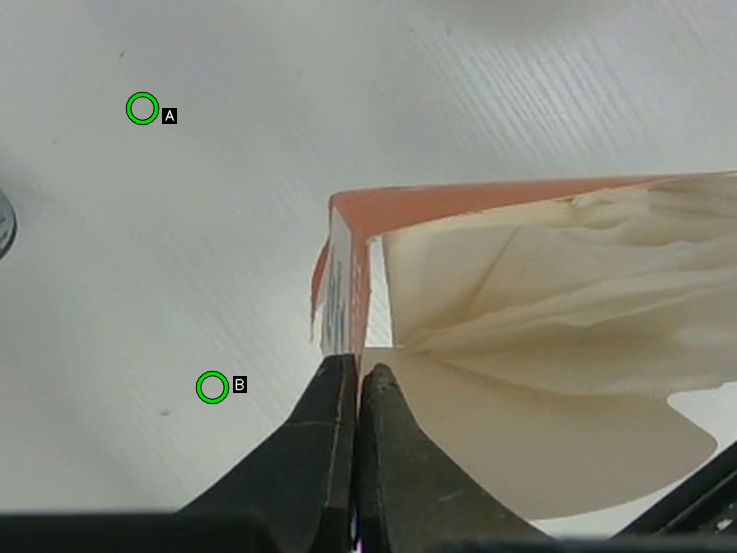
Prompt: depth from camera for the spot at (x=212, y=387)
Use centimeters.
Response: 40.0cm

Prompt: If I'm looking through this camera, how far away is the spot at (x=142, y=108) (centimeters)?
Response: 37.5cm

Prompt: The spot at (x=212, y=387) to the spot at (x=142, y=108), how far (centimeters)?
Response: 14.6cm

